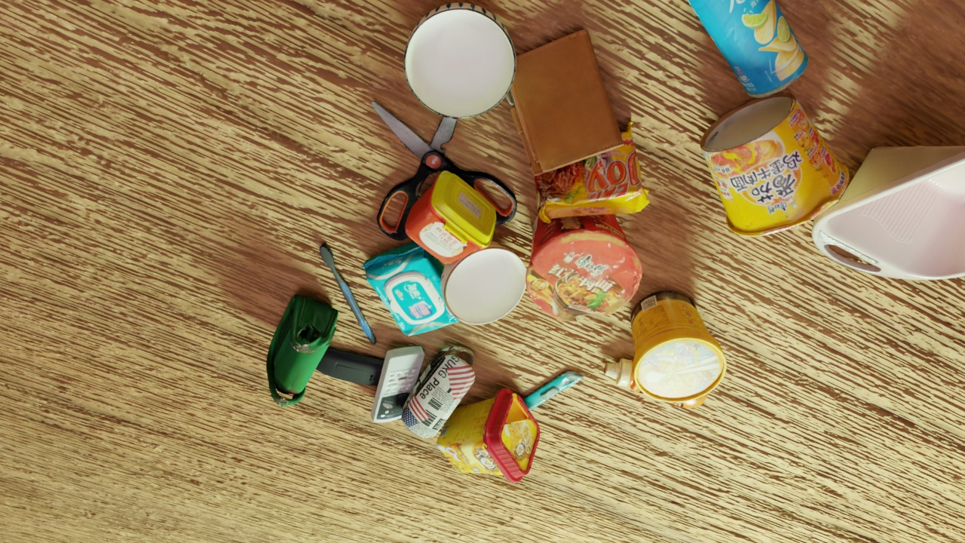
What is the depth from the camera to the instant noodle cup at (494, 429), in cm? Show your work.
Edges: (437, 439), (539, 439)
Real size parallel to the image plane ≈ 15.6 cm
Size in the image = 539 − 437 = 102 px
Focal length ≈ 690 px
Depth = focal length × real size / size in the image = 690 × 15.6 / 102 = 105.5 cm
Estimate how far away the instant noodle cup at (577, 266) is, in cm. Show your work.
Edges: (527, 269), (642, 268)
Real size parallel to the image plane ≈ 14.2 cm
Size in the image = √((642 − 527)² + (269 − 268)²) = 115 px
Depth = focal length × real size / size in the image = 690 × 14.2 / 115 = 85.2 cm
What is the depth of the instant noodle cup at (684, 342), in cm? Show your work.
Edges: (678, 292), (678, 402)
Real size parallel to the image plane ≈ 14.9 cm
Size in the image = 402 − 292 = 110 px
Depth = focal length × real size / size in the image = 690 × 14.9 / 110 = 93.5 cm
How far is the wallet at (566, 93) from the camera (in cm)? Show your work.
Edges: (541, 45), (579, 160)
Real size parallel to the image plane ≈ 13.3 cm
Size in the image = √((579 − 541)² + (160 − 45)²) = 121 px
Depth = focal length × real size / size in the image = 690 × 13.3 / 121 = 75.8 cm
